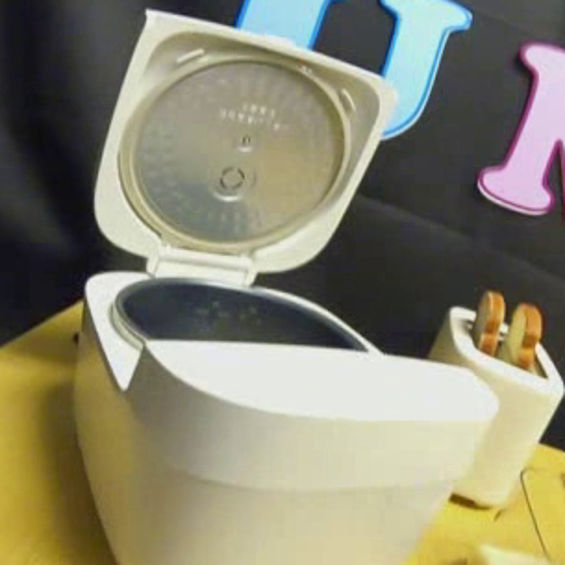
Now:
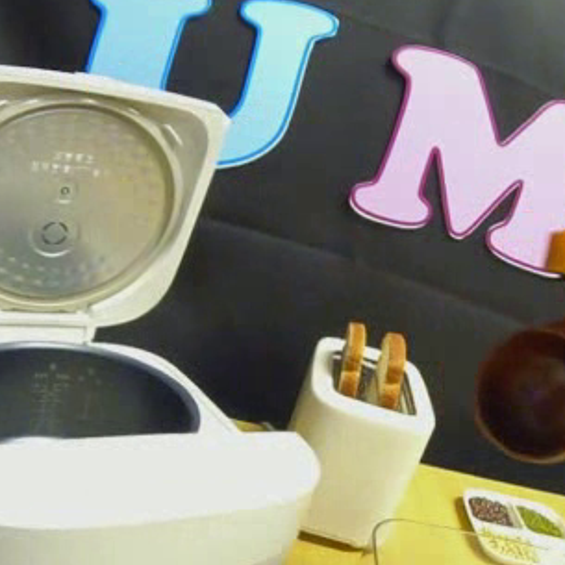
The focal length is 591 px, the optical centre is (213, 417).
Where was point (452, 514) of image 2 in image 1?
[564, 487]
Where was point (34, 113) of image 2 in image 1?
[226, 65]
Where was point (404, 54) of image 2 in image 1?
[532, 51]
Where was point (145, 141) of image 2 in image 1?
[323, 102]
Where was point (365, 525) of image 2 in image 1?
[497, 483]
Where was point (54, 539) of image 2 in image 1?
[286, 429]
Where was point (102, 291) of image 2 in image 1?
[267, 239]
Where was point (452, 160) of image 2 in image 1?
out of view
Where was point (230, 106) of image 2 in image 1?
[372, 85]
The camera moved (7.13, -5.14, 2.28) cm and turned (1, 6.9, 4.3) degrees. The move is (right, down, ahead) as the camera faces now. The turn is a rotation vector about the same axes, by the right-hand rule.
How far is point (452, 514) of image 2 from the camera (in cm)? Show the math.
Same point in image 1: (564, 487)
Lens distortion: too large to triangulate
Depth ≈ 68.1 cm
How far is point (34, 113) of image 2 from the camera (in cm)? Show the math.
Same point in image 1: (226, 65)
Lens distortion: too large to triangulate
Depth ≈ 37.0 cm
